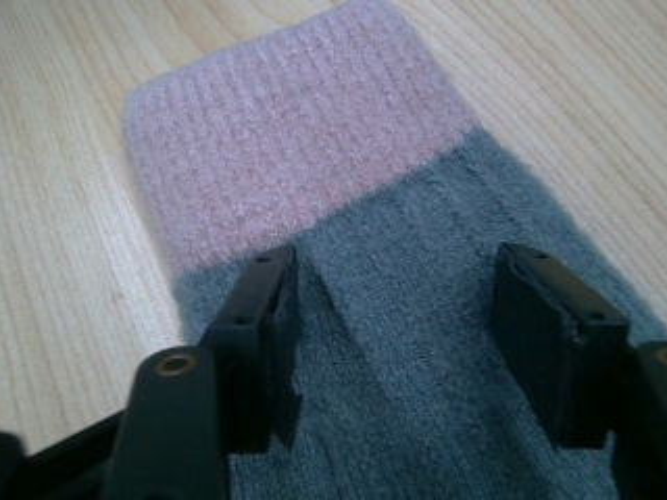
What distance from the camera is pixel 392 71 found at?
0.128m

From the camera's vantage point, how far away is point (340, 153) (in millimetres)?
106

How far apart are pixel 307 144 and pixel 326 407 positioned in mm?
59

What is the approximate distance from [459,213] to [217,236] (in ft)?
0.178

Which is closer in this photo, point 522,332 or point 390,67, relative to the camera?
point 522,332

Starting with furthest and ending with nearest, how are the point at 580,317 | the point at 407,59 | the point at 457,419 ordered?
the point at 407,59 → the point at 457,419 → the point at 580,317

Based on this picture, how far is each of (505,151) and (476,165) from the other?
2.5 cm

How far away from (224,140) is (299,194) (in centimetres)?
2.5

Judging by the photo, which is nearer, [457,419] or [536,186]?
[457,419]

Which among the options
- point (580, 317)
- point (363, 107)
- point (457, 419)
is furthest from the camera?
point (363, 107)

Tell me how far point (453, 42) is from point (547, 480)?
118 millimetres

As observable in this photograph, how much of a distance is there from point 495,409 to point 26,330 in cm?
11.5

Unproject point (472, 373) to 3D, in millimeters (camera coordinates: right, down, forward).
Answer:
(28, 25, 90)

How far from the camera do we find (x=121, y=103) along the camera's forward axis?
13.6cm

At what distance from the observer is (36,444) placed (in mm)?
110

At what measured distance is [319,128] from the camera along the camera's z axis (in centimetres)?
11.0

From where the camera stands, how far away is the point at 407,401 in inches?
3.52

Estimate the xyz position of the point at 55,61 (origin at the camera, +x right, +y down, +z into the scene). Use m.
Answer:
(-0.085, -0.058, 0.142)

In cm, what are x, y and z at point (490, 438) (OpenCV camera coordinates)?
(3.1, 3.7, 8.7)

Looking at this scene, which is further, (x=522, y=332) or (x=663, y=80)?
(x=663, y=80)

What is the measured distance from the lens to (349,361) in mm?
93

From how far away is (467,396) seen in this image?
0.089 m

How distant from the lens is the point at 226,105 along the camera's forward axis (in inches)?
4.61
